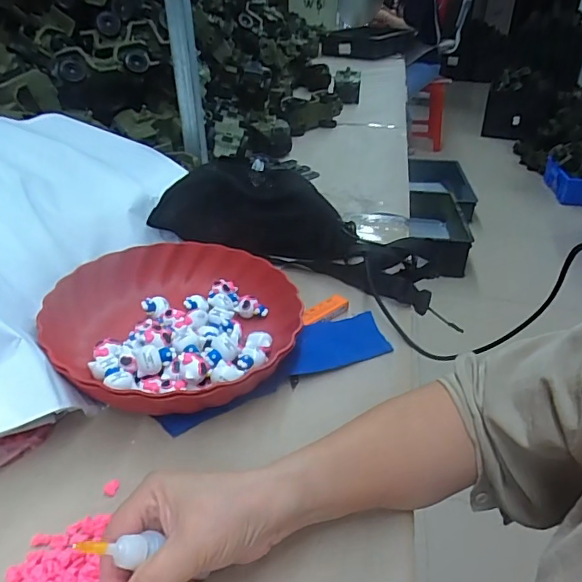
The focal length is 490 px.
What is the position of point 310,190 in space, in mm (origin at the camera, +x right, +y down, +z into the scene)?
(26, -134, 659)

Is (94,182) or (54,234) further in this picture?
(94,182)

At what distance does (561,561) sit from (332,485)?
13.5 cm

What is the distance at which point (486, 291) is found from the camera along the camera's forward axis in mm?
2104

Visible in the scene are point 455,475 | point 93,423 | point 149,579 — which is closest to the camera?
point 149,579

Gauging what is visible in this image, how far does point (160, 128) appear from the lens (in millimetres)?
956

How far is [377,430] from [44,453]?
0.898ft

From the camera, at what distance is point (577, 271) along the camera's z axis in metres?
2.268

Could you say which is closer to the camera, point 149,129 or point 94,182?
point 94,182

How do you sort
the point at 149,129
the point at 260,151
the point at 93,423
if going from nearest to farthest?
the point at 93,423, the point at 149,129, the point at 260,151

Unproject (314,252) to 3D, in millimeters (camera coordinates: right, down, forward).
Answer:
(32, -52, 668)

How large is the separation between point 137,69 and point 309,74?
35.14 inches

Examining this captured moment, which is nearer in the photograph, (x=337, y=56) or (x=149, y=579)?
(x=149, y=579)

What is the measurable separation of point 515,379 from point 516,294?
1.907 m

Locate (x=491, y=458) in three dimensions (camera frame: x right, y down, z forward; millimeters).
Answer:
(149, 125, 366)

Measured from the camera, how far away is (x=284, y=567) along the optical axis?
329mm

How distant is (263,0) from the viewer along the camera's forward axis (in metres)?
1.421

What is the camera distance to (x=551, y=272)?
2191 mm

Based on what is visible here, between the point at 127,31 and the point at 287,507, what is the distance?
946mm

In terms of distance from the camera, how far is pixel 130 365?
1.438 feet

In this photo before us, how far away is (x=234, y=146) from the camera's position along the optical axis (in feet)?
3.258

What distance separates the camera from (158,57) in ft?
3.190

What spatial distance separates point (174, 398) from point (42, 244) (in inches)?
11.15
